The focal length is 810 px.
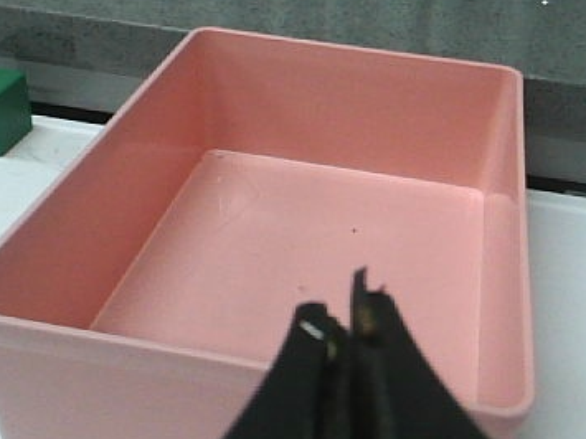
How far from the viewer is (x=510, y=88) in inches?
21.61

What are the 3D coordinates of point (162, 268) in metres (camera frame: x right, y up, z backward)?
(-0.080, -0.029, -0.512)

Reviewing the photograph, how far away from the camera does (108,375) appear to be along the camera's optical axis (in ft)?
1.114

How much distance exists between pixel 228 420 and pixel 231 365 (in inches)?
1.29

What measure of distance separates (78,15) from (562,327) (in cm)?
41.1

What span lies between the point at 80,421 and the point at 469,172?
0.341 m

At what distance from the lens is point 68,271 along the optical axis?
1.426 ft

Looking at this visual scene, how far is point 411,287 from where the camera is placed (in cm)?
50.9

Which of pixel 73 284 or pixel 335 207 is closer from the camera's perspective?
pixel 73 284

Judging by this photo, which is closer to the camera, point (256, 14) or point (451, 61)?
point (451, 61)

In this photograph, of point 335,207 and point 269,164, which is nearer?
point 335,207

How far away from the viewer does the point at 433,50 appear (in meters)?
0.595

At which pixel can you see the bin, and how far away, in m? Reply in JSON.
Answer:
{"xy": [56, 258], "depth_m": 0.421}

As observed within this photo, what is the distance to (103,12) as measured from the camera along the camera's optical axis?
62.3 cm

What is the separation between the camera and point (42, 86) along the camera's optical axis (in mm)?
663

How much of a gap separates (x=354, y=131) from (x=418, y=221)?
0.279 feet

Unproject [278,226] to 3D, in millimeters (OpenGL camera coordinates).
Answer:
(-10, -5, -553)

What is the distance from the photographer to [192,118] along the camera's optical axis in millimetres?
587
